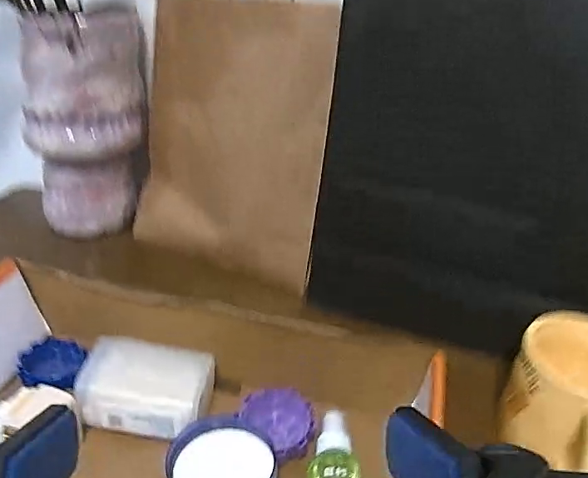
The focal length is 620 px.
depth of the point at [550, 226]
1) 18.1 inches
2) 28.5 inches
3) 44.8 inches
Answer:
1
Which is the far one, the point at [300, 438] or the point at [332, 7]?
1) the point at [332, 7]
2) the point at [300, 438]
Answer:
1
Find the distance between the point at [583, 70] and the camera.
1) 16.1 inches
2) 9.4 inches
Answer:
1
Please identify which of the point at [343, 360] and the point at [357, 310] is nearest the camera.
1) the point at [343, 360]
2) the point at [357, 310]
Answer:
1
